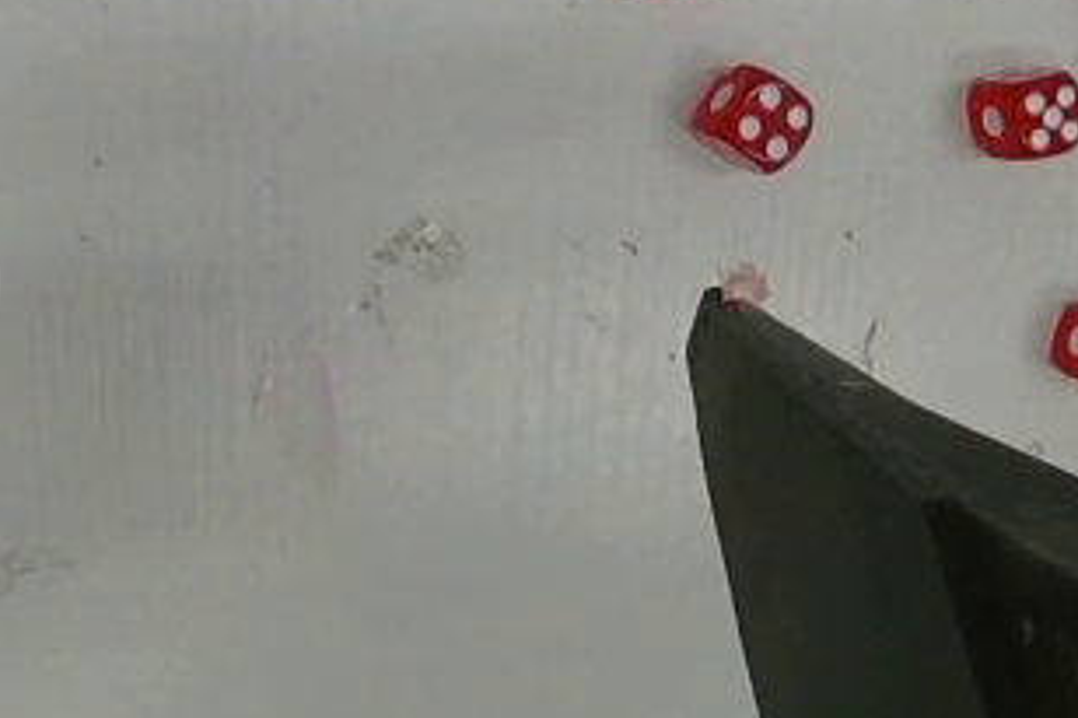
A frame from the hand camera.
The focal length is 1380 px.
Measured across, the red die at (754,110) comes to 2.2 cm.
